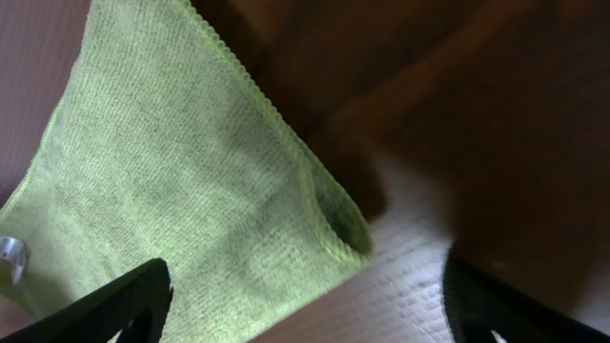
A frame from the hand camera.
<question>How far must the arm move sideways so the gripper is aligned with the green cloth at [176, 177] in cm? Round it.</question>
<answer>left 5 centimeters</answer>
<question>Guess how far the green cloth is from the lens. Report lengths in cm. Round it.</question>
<answer>13 centimeters</answer>
